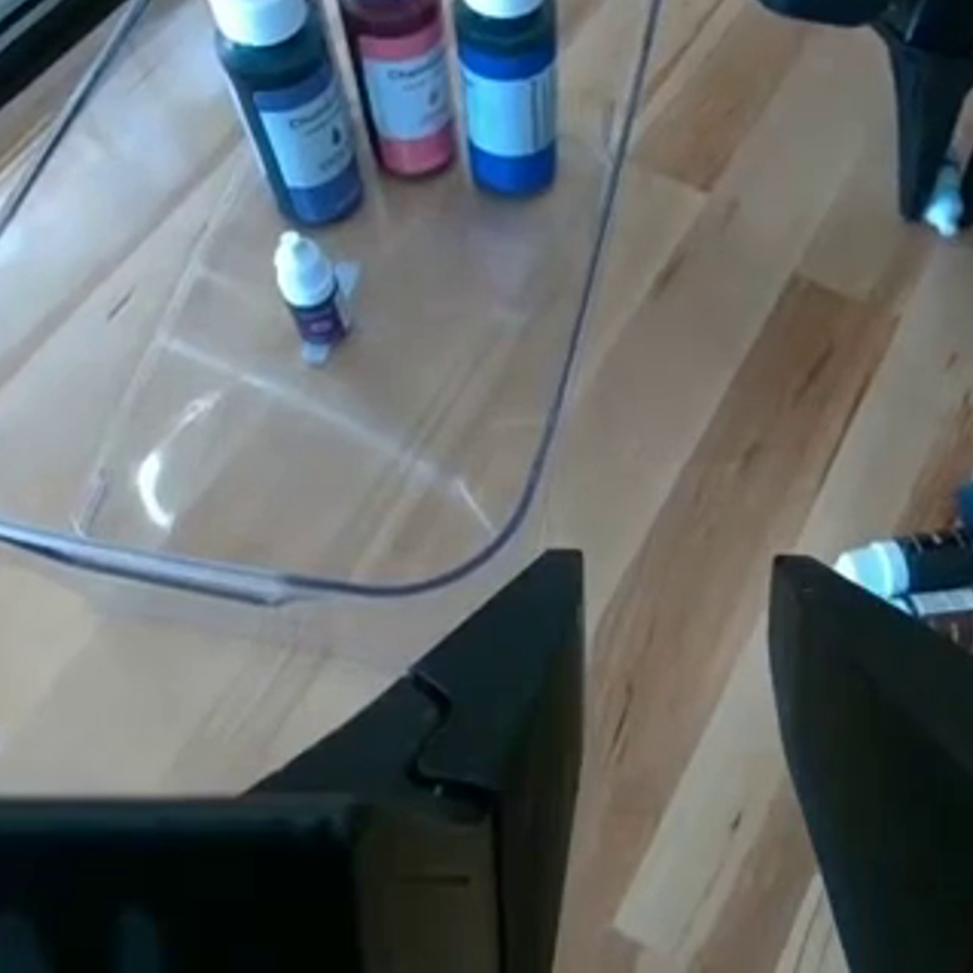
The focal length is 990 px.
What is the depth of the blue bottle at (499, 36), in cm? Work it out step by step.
True size ≈ 3.3 cm
Edge pixels: (455, 36), (556, 36)
Apparent size = 556 − 455 = 101 px
Depth = focal length × true size ÷ apparent size = 990 × 3.3 ÷ 101 = 32.3 cm
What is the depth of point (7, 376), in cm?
34.9
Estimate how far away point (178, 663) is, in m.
0.303
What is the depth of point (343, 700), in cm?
29.9
